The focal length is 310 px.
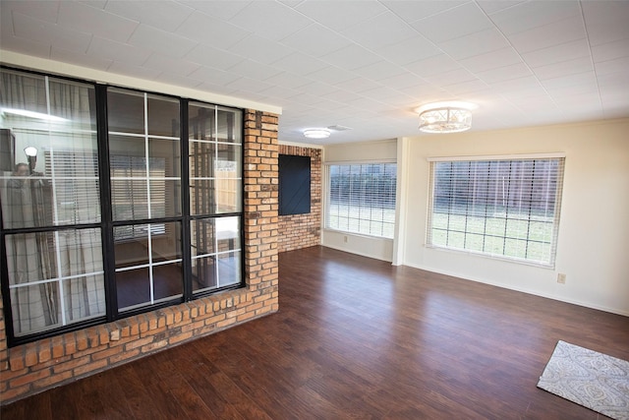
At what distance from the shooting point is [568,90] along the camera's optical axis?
8.73 ft

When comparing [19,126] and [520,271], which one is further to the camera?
[520,271]

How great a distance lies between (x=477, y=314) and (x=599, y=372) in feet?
4.05

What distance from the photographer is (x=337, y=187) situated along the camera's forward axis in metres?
7.47

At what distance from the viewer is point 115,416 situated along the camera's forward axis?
2.11 metres

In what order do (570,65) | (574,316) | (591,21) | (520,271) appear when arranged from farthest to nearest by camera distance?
1. (520,271)
2. (574,316)
3. (570,65)
4. (591,21)

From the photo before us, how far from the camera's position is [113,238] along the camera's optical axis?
8.78 feet

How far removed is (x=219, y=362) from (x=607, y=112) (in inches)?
191

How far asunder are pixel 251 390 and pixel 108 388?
109 centimetres

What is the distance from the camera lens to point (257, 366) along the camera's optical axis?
2.71 metres

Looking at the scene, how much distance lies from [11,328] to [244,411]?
1846 mm

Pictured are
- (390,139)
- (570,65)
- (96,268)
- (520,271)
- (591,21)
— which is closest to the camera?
(591,21)

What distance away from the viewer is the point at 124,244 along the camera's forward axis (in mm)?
2766

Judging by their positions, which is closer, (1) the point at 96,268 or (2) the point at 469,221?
(1) the point at 96,268

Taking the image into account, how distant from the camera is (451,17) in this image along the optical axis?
1532mm

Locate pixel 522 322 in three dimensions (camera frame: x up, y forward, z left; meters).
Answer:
(-1.32, 3.66, -2.45)

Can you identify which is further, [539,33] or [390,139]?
[390,139]

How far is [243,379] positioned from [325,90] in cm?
258

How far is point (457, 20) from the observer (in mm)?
1560

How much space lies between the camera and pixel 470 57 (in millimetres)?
2020

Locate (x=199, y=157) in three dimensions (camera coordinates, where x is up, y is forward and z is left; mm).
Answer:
(532, 3162, 1179)

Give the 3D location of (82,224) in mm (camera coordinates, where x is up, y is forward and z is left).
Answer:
(-121, 2535, 1902)

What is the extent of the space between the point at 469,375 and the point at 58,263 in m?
3.51
